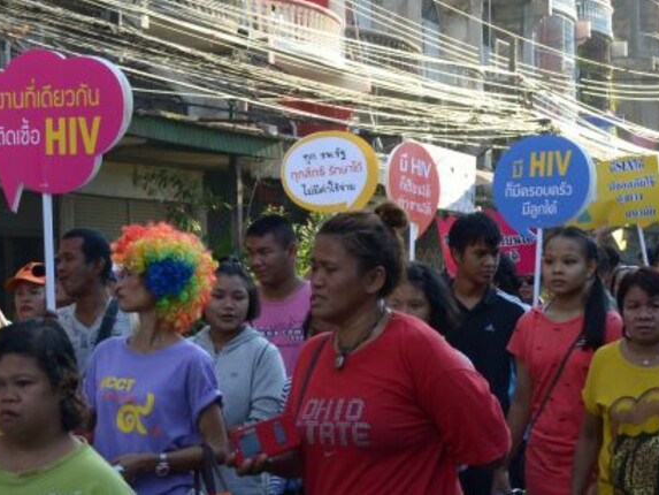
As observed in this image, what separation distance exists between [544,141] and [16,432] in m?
7.96

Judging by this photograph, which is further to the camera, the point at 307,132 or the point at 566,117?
the point at 566,117

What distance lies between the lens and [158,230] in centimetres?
582

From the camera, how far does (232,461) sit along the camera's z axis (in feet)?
15.4

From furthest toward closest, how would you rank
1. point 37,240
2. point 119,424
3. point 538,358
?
1. point 37,240
2. point 538,358
3. point 119,424

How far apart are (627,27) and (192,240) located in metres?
46.8

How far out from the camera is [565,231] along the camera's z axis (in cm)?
710

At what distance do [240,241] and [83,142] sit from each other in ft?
45.3

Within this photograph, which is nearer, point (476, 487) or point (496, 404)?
point (496, 404)

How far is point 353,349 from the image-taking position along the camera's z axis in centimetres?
455

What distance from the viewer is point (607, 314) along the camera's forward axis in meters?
6.74

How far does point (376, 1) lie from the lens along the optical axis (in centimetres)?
3226

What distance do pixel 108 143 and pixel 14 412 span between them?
130 inches

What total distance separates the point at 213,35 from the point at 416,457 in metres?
16.6

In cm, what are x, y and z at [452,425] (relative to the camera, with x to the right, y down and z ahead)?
(34, 49, 439)

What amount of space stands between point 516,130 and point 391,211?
19.5m

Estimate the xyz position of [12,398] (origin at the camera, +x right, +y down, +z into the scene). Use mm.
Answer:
(-810, 386, 4078)

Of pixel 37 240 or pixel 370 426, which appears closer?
pixel 370 426

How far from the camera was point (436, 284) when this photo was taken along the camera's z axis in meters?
6.64

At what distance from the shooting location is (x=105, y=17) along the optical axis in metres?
21.0

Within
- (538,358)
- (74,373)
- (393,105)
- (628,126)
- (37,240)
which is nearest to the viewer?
(74,373)

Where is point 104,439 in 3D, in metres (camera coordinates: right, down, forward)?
(-0.78, 0.66, 5.55)

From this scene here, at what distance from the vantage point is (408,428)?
4423mm
